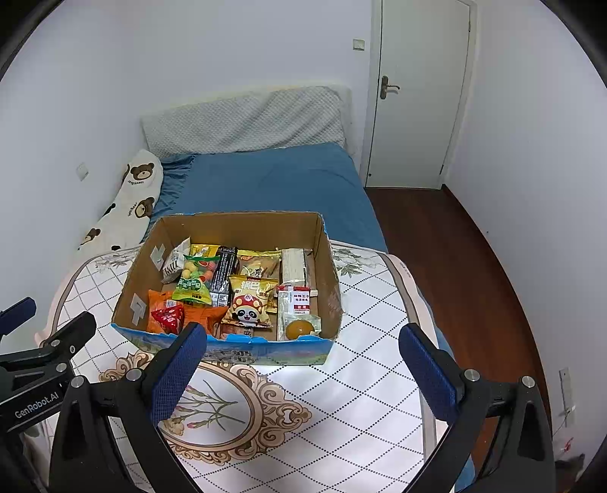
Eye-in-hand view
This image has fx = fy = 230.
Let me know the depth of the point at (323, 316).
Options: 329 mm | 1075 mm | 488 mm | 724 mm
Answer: 329 mm
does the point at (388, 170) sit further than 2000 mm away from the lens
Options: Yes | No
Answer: No
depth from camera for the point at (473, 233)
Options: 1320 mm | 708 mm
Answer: 1320 mm
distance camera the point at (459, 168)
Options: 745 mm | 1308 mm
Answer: 1308 mm
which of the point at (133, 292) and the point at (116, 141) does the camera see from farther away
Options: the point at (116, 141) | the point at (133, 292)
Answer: the point at (116, 141)
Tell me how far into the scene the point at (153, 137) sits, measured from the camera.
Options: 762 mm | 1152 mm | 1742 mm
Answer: 1152 mm
